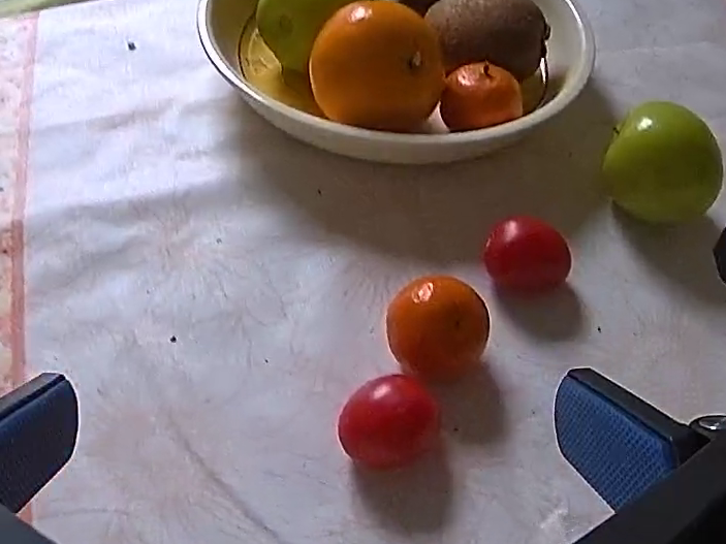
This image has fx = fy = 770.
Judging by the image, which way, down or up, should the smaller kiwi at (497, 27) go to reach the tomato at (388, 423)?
down
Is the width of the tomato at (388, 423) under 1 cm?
no
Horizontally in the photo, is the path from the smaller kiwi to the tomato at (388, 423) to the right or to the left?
left
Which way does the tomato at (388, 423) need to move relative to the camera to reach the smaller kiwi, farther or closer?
farther
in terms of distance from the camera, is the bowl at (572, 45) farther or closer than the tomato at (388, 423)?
farther
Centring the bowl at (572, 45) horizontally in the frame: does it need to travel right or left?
left
